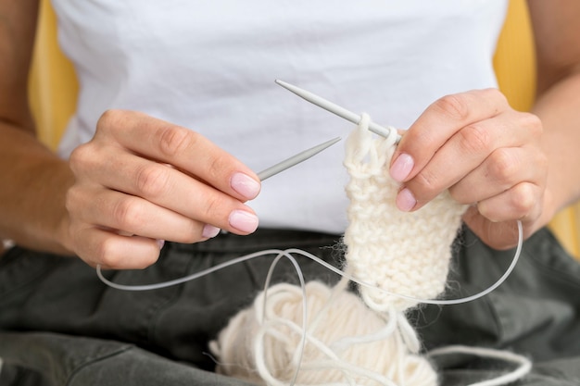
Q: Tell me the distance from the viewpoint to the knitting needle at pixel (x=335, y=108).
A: I'd estimate 19.8 inches.
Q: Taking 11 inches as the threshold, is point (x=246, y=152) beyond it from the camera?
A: Yes
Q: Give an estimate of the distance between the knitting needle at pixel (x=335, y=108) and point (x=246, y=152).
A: Somewhere around 6.3 inches.
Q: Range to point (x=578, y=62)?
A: Roughly 27.3 inches.
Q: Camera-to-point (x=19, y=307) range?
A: I'd estimate 25.4 inches.
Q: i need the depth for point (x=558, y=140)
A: Close to 25.2 inches.
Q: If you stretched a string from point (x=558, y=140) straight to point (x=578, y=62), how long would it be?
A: They're about 3.2 inches apart.
